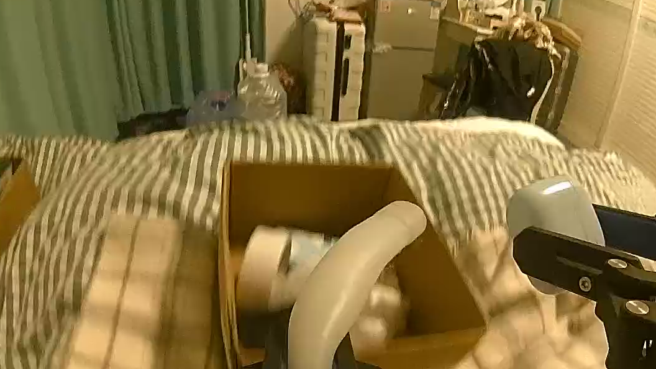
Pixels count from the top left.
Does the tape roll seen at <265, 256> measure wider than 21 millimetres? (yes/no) Yes
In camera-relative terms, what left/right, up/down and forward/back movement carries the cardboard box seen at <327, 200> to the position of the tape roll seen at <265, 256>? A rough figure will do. Left: 58 millimetres; down: 56 millimetres; back: 97 millimetres
